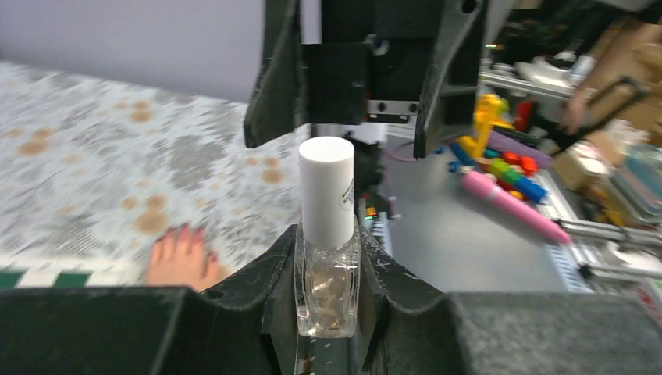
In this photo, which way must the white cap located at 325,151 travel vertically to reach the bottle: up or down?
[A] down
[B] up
A
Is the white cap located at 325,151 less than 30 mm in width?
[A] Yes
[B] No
A
